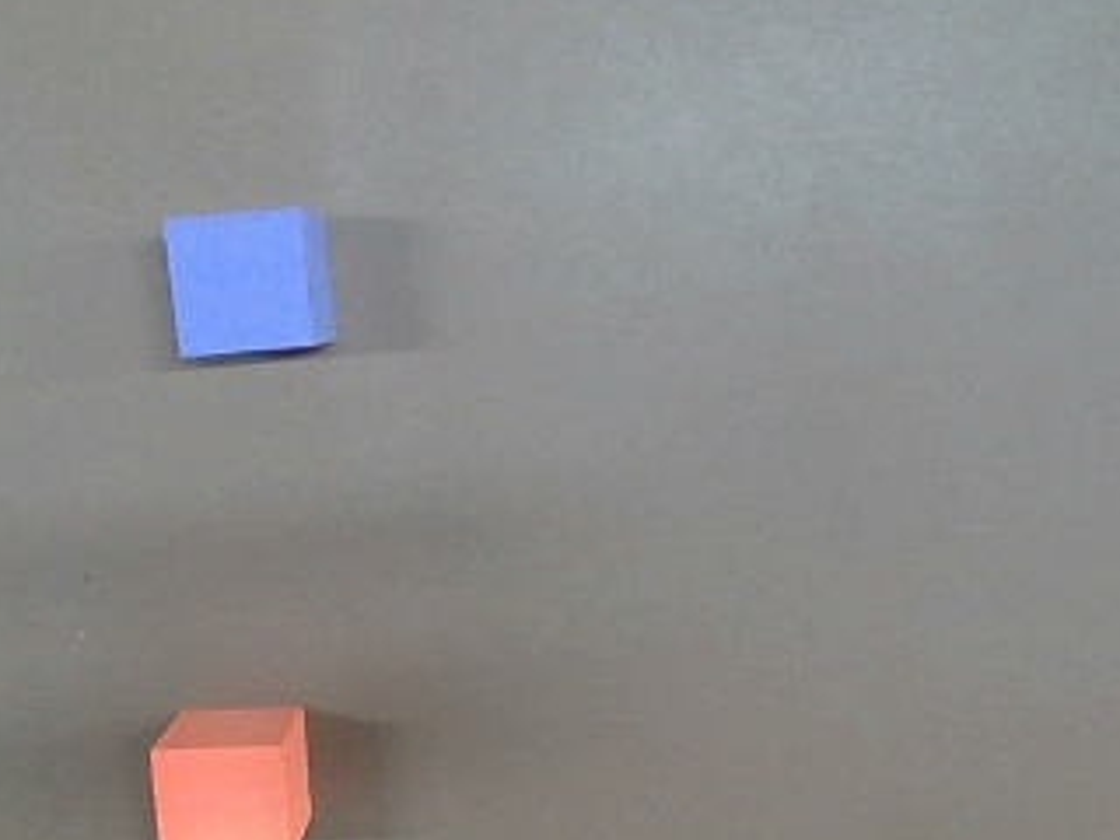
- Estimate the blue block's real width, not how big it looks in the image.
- Maybe 2.7 inches.
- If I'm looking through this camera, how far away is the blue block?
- Looks like 23.4 inches.
